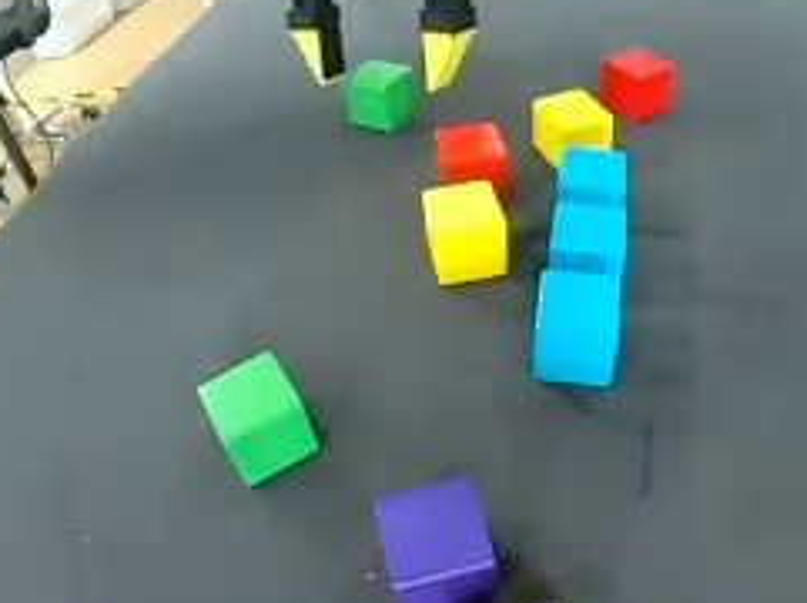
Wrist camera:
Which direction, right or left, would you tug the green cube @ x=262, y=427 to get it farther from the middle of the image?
left
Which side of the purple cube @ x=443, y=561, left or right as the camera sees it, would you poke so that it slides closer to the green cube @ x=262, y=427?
right
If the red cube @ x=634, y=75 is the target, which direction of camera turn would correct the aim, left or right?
right
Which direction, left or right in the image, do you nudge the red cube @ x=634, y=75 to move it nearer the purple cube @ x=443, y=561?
left
